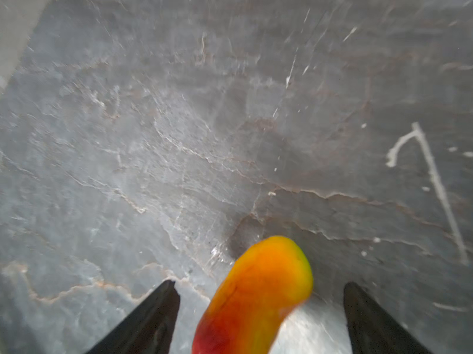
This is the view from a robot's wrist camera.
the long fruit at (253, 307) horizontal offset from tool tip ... Left by 0.6 cm.
